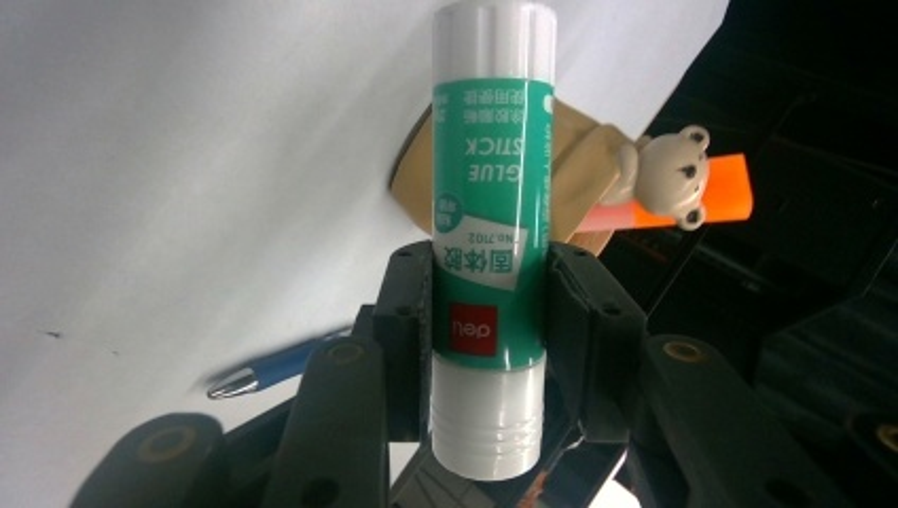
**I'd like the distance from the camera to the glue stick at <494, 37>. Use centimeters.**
7.2 cm

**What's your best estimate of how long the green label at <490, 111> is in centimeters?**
4.9 cm

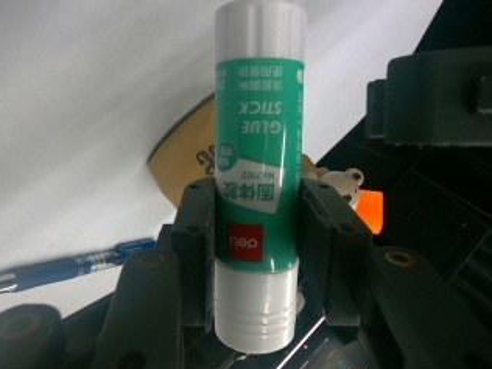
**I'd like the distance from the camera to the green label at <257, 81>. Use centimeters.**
7.4 cm

